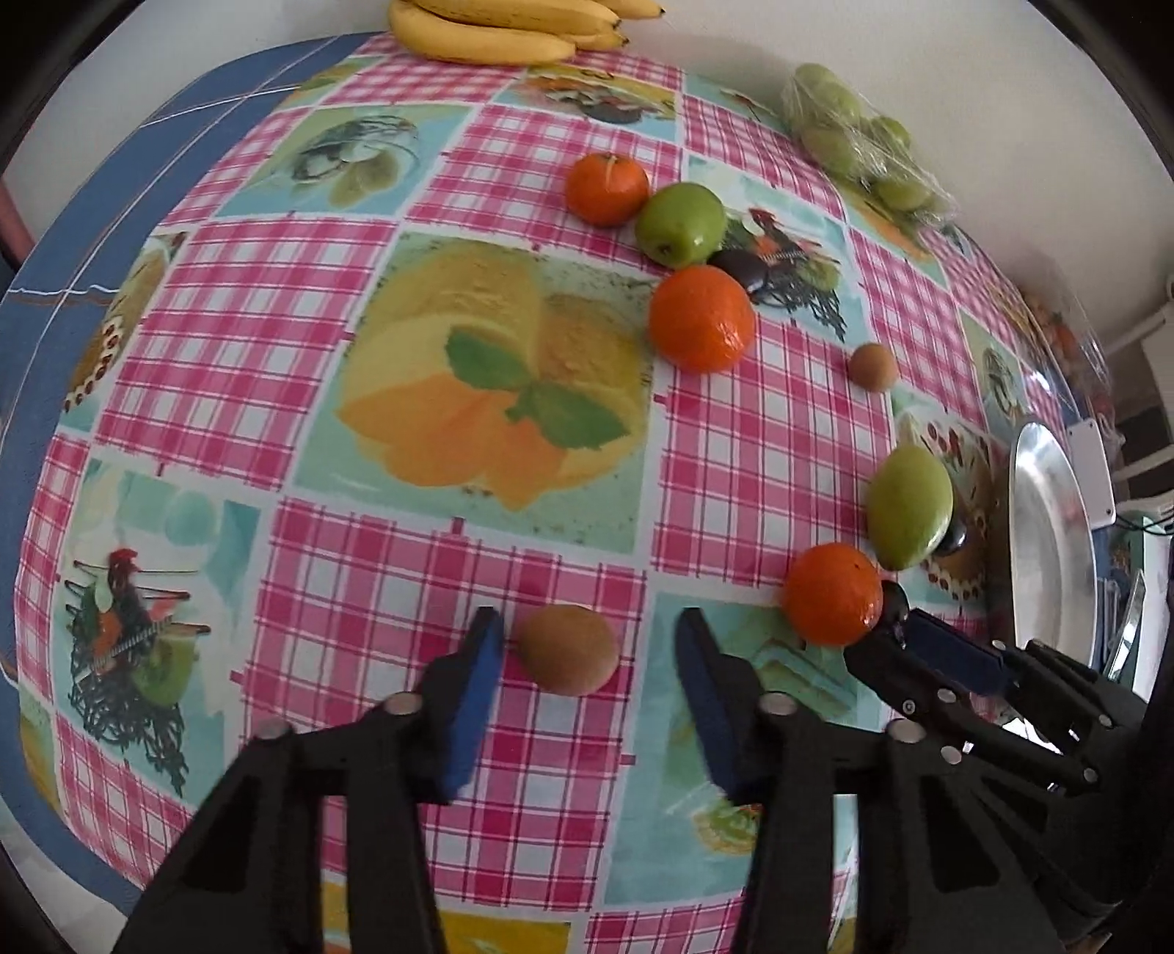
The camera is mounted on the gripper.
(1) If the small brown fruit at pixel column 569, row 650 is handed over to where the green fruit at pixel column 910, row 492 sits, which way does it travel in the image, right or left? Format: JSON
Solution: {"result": "right"}
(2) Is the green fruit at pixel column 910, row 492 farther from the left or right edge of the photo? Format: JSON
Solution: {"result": "left"}
